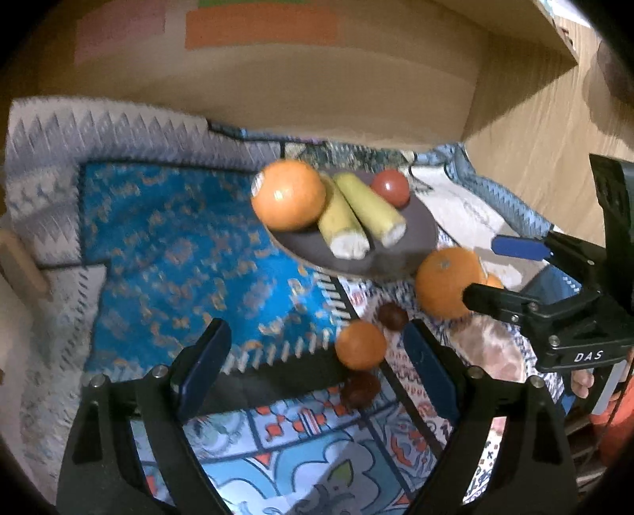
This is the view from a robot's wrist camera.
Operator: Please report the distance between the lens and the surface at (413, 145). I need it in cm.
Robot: 41.1
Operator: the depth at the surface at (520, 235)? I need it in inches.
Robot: 12.0
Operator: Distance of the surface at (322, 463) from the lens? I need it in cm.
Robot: 9.9
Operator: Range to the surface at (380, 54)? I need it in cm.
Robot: 26.9
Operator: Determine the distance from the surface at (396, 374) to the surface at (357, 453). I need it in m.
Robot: 0.063
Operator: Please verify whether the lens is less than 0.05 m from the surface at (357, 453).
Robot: no
